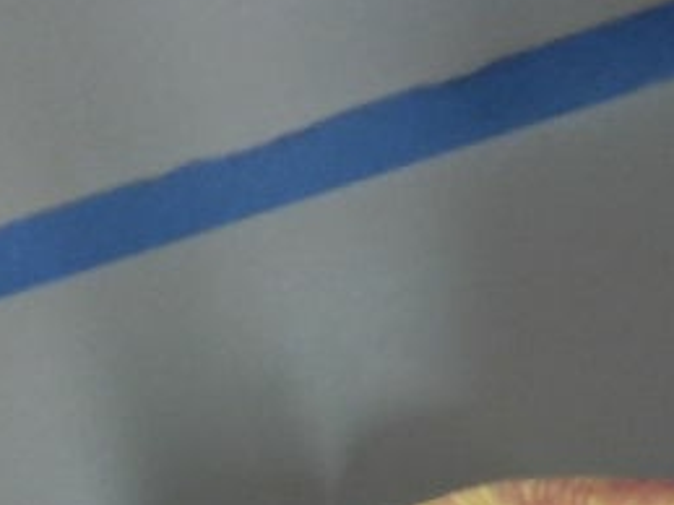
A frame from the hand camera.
The point at (x=63, y=300) is at a depth of 19.0 cm.
Measured from the camera, the point at (x=131, y=318) is 18.8 cm away.
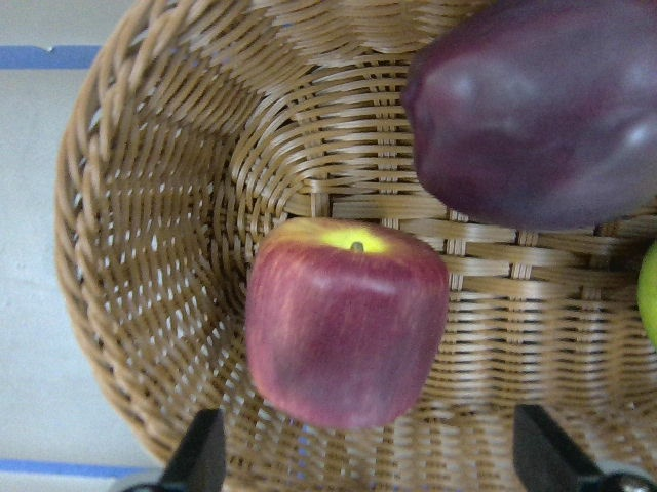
The point at (x=226, y=350) is at a depth of 23.2 cm.
Measured from the camera, the point at (x=32, y=182) is 23.2 cm away.
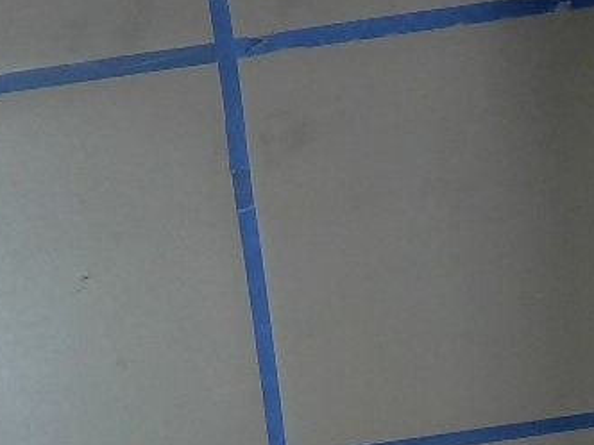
The point at (x=38, y=410) is at a depth of 45.9 cm.
Measured from the camera, the point at (x=206, y=43) is 43.3 cm away.
